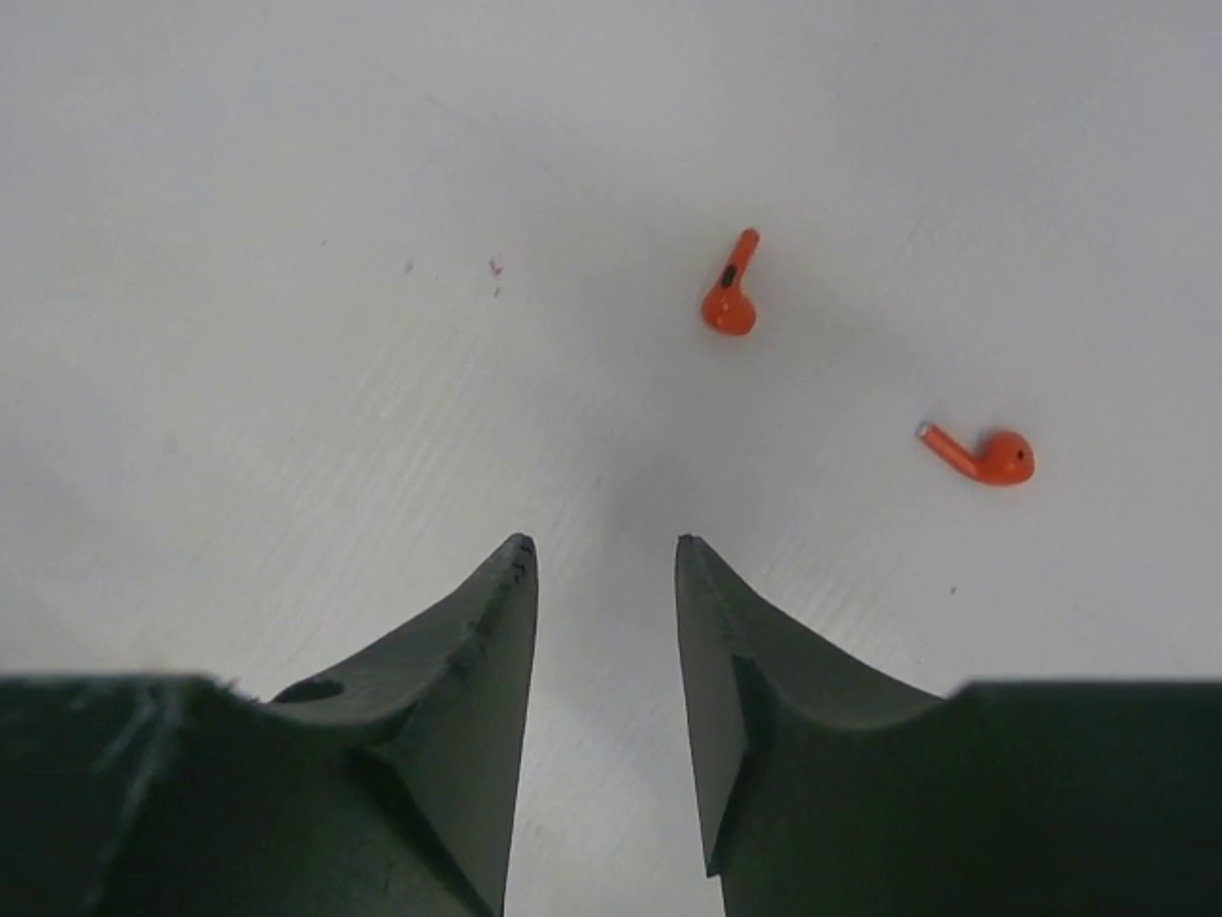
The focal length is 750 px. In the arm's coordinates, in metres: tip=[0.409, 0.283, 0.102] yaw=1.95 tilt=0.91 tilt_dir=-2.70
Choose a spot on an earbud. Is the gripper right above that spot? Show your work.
Earbud: pixel (1003, 463)
Where the gripper would land: (632, 528)
Offset right in the image ≈ 0.108 m
Offset up in the image ≈ 0.020 m
Image right, in the arm's axes = (cos(yaw), sin(yaw)) = (cos(1.95), sin(1.95)) = (-0.370, 0.929)
Image up, in the arm's axes = (-sin(yaw), cos(yaw)) = (-0.929, -0.370)
Move = offset right × image right + offset up × image up = 0.108 × (-0.370, 0.929) + 0.020 × (-0.929, -0.370) = (-0.059, 0.093) m
Goal = tip + move = (0.409, 0.283) + (-0.059, 0.093) = (0.350, 0.376) m
Length of the move = √((-0.059)² + 0.093²) = 0.110 m
Lined up (within 0.02 m)? 0.110 ≥ 0.02, so no
